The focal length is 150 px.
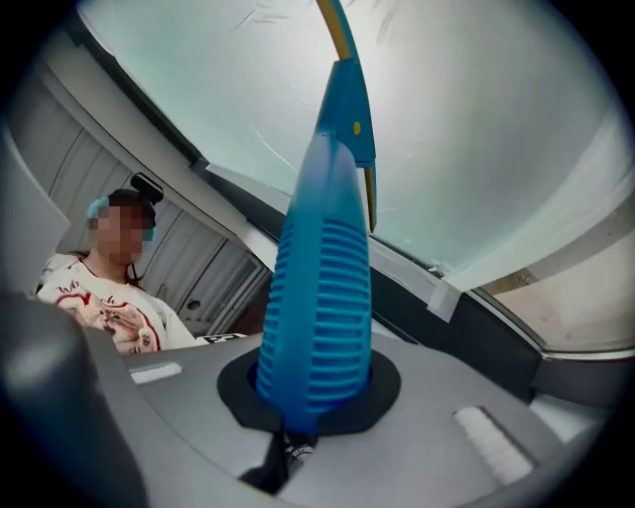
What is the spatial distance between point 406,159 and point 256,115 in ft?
0.778

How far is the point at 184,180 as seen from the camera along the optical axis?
1081 millimetres

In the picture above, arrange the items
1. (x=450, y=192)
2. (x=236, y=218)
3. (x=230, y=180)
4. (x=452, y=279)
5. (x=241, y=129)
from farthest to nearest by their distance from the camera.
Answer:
(x=236, y=218) > (x=230, y=180) > (x=241, y=129) > (x=452, y=279) > (x=450, y=192)

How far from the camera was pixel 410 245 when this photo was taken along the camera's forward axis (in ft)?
0.758

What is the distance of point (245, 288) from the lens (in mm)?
2301

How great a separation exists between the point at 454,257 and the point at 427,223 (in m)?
0.067

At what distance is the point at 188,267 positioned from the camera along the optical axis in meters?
1.727

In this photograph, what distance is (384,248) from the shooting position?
274mm

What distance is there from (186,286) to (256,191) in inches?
90.35

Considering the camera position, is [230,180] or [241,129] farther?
[230,180]

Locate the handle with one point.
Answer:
(322, 299)

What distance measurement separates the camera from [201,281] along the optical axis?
1993 millimetres

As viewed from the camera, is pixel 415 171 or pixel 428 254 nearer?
pixel 415 171

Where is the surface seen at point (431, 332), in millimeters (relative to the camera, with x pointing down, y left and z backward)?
(146, -198, -198)

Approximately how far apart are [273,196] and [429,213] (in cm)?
39.8

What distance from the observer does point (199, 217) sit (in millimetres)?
1435

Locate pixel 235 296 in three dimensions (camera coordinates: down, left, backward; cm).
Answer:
(80.8, 129.9, -225.2)

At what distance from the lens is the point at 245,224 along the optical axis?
1.849 metres
